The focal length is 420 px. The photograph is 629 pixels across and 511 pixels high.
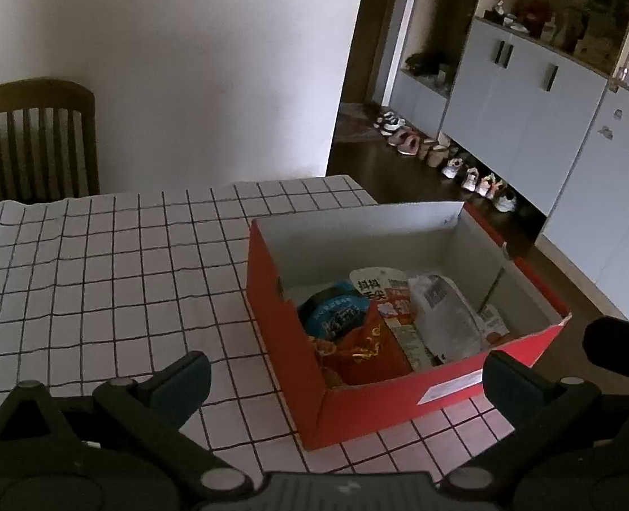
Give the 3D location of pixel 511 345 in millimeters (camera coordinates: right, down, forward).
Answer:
(174, 81, 342)

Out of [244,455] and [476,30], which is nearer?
[244,455]

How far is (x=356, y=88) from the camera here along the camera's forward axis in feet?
10.083

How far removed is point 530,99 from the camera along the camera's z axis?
1878 mm

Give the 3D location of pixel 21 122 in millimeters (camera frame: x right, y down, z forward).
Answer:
(-838, -369, 947)

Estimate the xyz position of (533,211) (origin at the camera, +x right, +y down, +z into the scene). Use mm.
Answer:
(1211, -248, 2119)

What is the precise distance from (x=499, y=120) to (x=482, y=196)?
468 mm

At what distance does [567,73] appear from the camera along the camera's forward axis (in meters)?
1.639

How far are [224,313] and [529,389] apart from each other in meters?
0.396

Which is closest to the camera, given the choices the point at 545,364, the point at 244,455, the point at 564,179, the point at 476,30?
the point at 244,455

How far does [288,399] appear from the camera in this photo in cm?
37.7

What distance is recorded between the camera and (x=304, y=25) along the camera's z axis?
3.685 ft

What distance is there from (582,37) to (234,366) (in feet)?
7.852

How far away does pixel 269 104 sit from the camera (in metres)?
1.262

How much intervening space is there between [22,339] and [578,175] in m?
2.112

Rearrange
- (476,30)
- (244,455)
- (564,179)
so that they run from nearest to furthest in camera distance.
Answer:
(244,455)
(564,179)
(476,30)

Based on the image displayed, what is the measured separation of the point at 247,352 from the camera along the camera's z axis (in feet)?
1.394

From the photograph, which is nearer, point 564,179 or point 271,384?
point 271,384

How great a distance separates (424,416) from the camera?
0.390 metres

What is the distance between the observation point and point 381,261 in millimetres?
527

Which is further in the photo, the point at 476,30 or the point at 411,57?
the point at 411,57

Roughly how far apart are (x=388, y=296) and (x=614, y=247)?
1712 millimetres

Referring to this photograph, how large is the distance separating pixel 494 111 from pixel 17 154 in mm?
2253
